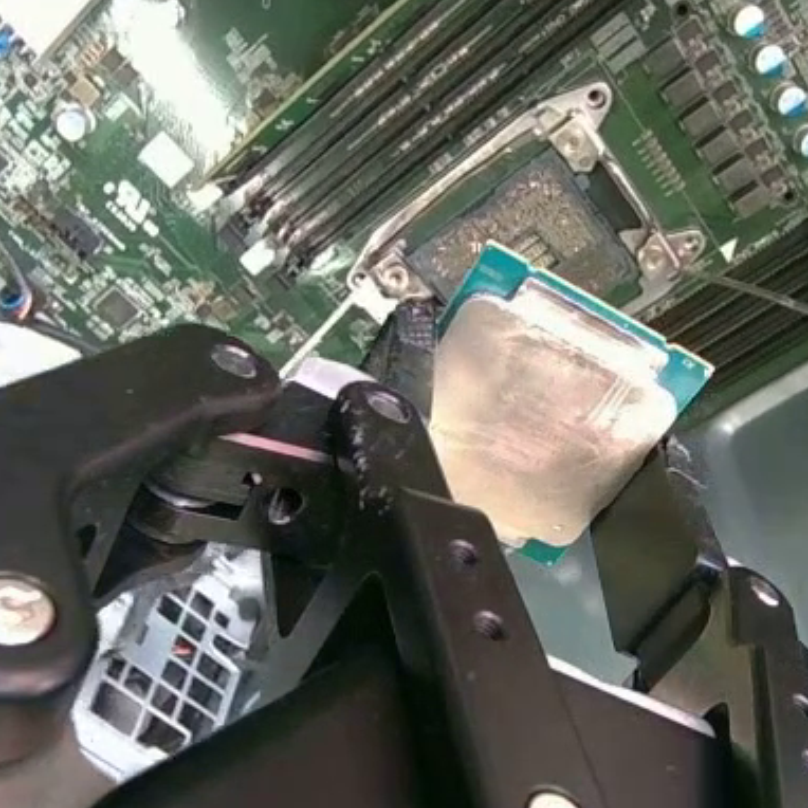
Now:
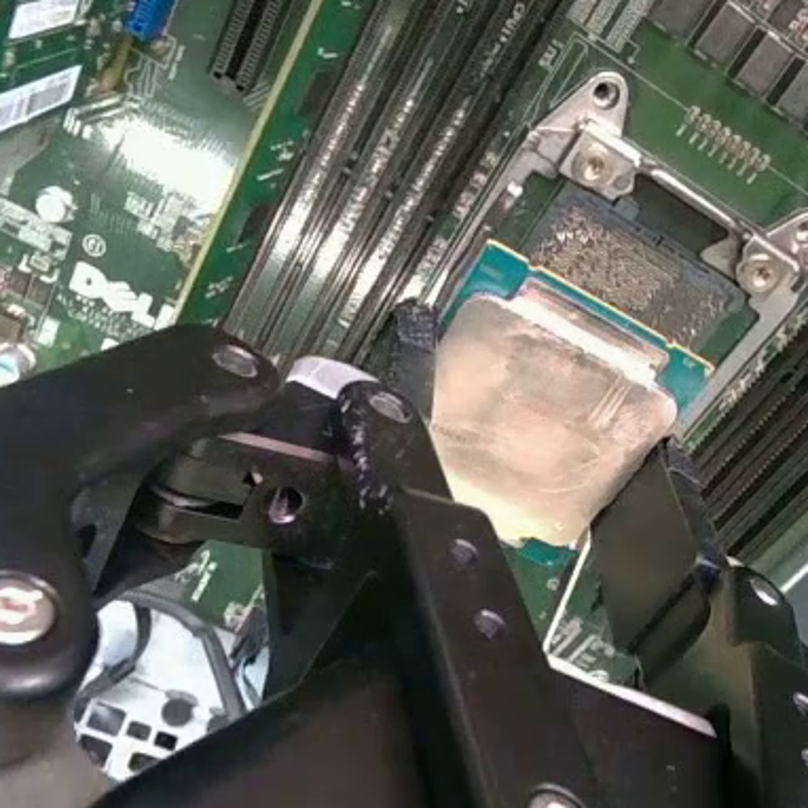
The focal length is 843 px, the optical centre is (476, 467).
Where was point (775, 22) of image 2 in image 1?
[716, 96]
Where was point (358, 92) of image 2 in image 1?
[432, 27]
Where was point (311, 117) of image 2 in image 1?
[398, 32]
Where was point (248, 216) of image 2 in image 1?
[329, 84]
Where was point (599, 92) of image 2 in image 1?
[593, 95]
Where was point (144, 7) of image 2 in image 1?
out of view
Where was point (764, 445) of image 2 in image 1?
hidden
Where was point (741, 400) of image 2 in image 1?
hidden
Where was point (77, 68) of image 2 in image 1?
out of view
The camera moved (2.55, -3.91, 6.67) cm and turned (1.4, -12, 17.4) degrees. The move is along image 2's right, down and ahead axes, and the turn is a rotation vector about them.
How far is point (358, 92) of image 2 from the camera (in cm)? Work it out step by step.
In image 1: (432, 27)
Lens distortion: small
With the camera's turn undone = (432, 27) rotated by (-1.4, 12, -17.4) degrees = (481, 61)
Shift in x = 481 - 358 = 123 px
Pixels from centre = 481 - 476 = 5 px
Depth = (focal length * move right - pixels from centre * move ahead) / shift = (843 * 2.55 - 5 * 6.67) / 123 = (2149.65 - 33.35) / 123 = 2116.3 / 123 = 17.2 cm
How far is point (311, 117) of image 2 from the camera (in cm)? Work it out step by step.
In image 1: (398, 32)
Lens distortion: small
With the camera's turn undone = (398, 32) rotated by (-1.4, 12, -17.4) degrees = (452, 79)
Shift in x = 452 - 311 = 141 px
Pixels from centre = 452 - 476 = -24 px
Depth = (focal length * move right - pixels from centre * move ahead) / shift = (843 * 2.55 - (-24) * 6.67) / 141 = (2149.65 - (-160.08)) / 141 = 2309.73 / 141 = 16.4 cm
